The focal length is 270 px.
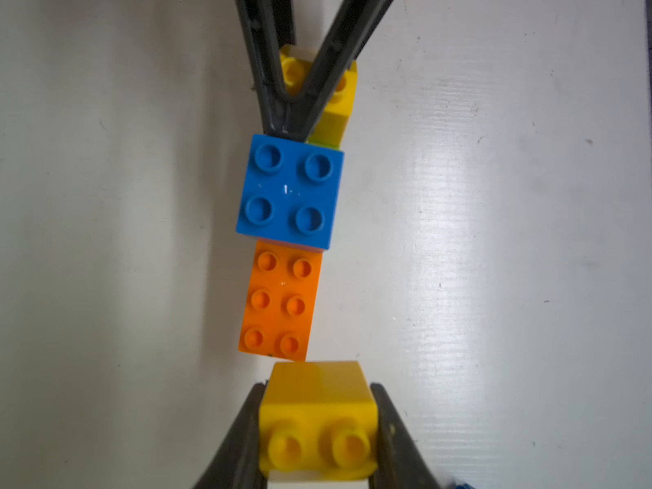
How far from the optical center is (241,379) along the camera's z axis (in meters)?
0.178

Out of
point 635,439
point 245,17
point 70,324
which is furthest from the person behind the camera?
point 635,439

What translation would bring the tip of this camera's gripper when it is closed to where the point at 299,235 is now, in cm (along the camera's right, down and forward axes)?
(-0.8, -5.3, 0.8)

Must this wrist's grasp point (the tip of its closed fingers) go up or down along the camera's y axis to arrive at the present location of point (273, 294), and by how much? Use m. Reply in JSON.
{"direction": "up", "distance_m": 0.029}

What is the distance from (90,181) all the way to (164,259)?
69 mm

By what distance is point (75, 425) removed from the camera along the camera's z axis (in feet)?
0.554

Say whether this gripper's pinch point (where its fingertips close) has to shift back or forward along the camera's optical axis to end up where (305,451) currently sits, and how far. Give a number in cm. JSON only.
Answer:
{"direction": "back", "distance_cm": 2.1}

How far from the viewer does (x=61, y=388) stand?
0.555 ft

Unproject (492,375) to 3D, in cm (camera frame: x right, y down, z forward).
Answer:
(11.4, 8.4, 19.0)

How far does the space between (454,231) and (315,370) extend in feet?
0.470

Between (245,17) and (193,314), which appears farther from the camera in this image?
(193,314)

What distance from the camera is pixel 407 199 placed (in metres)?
0.191

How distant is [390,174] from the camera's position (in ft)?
0.624

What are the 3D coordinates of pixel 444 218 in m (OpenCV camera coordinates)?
(0.082, -0.017, 0.192)

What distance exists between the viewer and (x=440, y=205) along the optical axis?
0.192 meters

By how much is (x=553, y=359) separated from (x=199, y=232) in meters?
0.257

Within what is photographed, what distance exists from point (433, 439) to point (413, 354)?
5.5cm

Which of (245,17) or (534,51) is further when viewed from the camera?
(534,51)

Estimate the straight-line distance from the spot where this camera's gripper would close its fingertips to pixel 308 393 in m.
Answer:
0.017

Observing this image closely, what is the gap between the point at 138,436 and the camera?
0.562 feet

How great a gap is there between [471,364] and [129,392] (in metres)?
0.227

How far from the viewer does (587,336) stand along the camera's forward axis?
7.72 inches

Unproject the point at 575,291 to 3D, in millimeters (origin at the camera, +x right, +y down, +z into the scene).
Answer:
(176, 31, 197)

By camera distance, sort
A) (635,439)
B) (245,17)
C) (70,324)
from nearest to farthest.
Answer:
(245,17)
(70,324)
(635,439)

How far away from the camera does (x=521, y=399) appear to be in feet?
0.627

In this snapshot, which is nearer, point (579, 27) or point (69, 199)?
point (69, 199)

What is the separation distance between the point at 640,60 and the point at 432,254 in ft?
0.688
